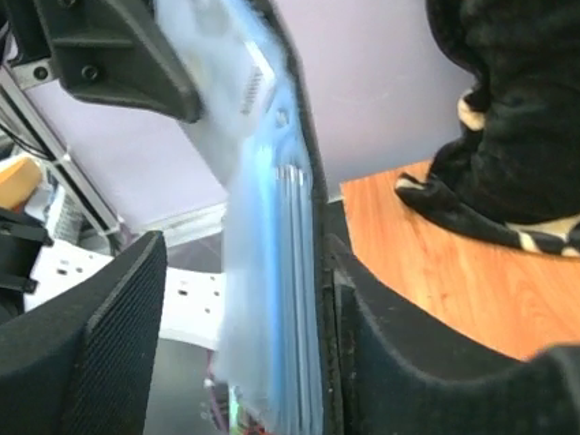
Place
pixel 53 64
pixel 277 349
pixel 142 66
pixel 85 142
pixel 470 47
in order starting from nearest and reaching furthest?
pixel 277 349, pixel 142 66, pixel 53 64, pixel 470 47, pixel 85 142

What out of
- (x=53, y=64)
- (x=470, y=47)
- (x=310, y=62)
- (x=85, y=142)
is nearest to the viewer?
(x=53, y=64)

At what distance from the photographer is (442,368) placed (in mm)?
67

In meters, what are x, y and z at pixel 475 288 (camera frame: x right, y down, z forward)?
(0.198, 0.075, 0.645)

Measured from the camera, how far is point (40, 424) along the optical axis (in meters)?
0.07

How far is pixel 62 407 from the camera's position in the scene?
0.252 feet

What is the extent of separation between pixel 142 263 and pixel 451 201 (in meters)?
0.61

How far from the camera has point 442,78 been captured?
0.74 m

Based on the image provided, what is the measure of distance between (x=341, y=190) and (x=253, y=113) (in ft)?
2.21

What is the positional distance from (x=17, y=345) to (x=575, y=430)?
2.57 inches

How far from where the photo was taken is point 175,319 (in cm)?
50.4

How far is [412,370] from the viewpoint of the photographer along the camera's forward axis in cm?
6.6

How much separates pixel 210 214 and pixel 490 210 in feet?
1.27

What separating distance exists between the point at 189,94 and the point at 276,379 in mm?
101

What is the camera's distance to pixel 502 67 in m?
0.57

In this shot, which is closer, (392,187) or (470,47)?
(470,47)

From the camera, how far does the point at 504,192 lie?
634 mm

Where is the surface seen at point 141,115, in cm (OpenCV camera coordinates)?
(-19.2, -13.2, 74.3)

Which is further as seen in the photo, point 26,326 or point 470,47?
point 470,47

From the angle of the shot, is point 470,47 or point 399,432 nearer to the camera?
point 399,432

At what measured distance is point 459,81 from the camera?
0.74 m

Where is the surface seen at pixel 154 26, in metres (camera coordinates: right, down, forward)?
(-0.044, -0.063, 0.187)

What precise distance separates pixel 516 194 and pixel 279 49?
54.8cm
